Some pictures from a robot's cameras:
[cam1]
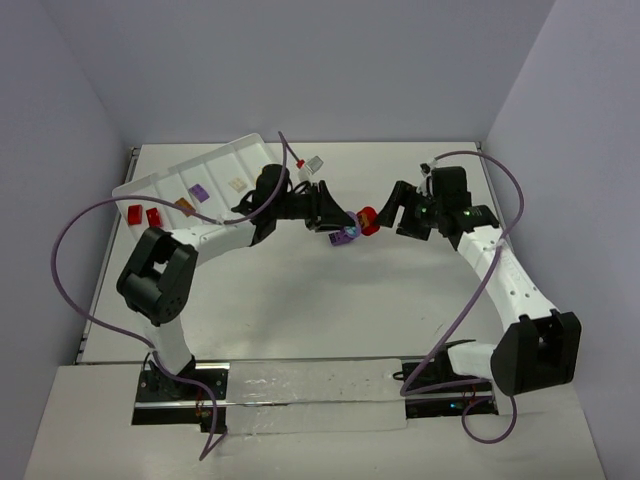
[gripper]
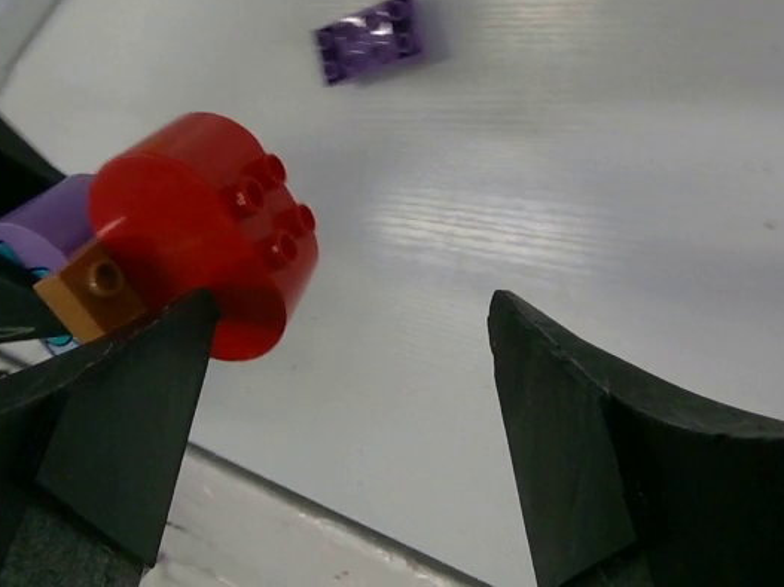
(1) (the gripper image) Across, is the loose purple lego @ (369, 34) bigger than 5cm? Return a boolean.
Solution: false
